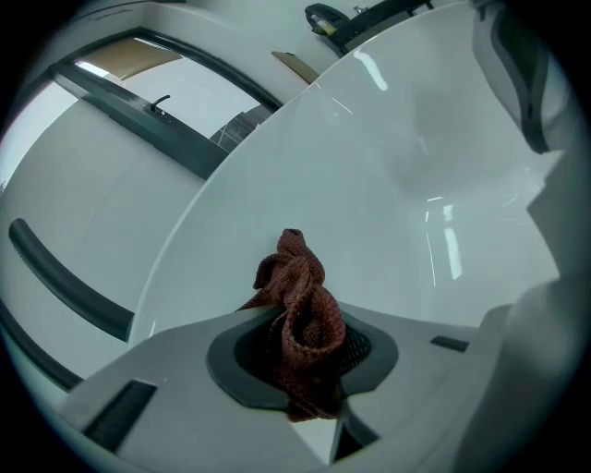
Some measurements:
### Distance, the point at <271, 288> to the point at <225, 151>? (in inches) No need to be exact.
29 in

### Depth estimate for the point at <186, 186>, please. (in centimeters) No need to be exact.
49 cm

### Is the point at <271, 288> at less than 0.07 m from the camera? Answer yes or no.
no

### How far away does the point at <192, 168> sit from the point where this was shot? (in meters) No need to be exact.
0.50 m

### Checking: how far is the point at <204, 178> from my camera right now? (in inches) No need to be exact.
21 in

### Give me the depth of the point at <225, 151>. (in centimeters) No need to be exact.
59 cm

